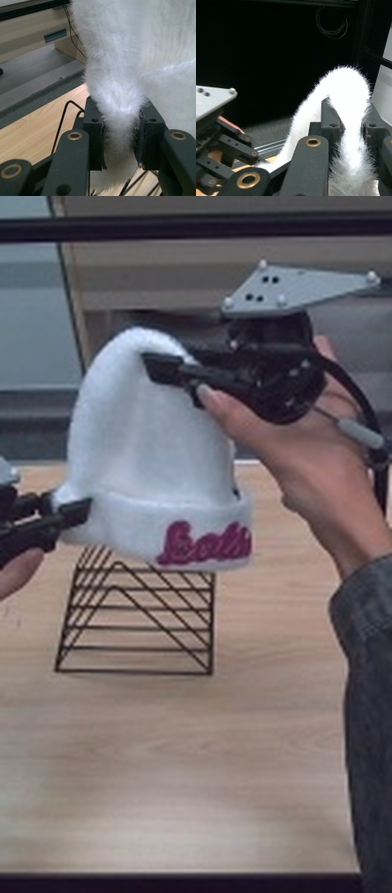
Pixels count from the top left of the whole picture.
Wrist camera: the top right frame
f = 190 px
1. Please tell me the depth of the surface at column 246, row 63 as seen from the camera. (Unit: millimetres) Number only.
1383
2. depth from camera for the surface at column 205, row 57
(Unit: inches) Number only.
49.5
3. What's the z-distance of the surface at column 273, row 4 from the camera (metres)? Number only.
1.216
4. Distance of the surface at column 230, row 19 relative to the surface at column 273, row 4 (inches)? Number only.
10.6
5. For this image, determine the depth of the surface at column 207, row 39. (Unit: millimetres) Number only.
1204
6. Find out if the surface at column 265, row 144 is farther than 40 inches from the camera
yes
